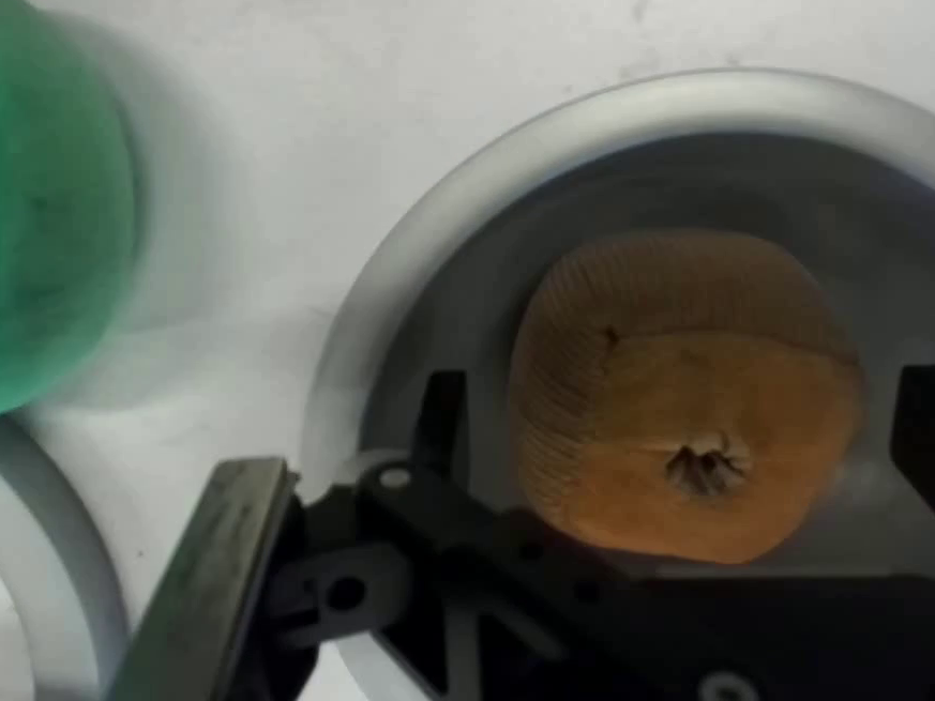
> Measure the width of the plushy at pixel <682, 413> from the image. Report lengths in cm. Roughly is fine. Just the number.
6
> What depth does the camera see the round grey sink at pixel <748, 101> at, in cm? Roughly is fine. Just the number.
14
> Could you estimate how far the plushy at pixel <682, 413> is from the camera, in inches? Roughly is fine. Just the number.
5
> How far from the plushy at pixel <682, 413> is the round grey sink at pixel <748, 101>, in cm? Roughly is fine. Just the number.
6
